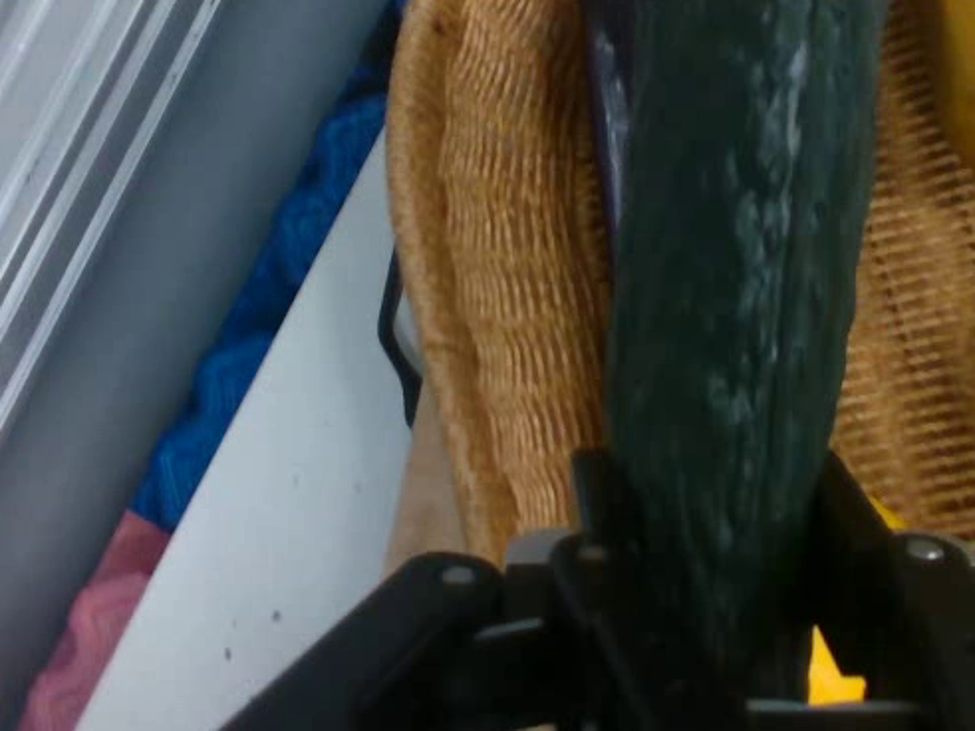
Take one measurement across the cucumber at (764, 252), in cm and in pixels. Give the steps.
True size ≈ 3.0 cm
Edge pixels: (618, 242), (856, 259)
Size in pixels = √((856 - 618)² + (259 - 242)²) = 239 px
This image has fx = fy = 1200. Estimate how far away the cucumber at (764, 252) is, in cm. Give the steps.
Distance from the camera = focal length · true size / size in pixels = 1200 · 3.0 / 239 = 15.1 cm
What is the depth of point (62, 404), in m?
0.630
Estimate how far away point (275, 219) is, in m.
0.727
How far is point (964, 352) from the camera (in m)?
0.369
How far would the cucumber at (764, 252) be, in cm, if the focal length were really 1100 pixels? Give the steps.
Distance from the camera = focal length · true size / size in pixels = 1100 · 3.0 / 239 = 13.8 cm
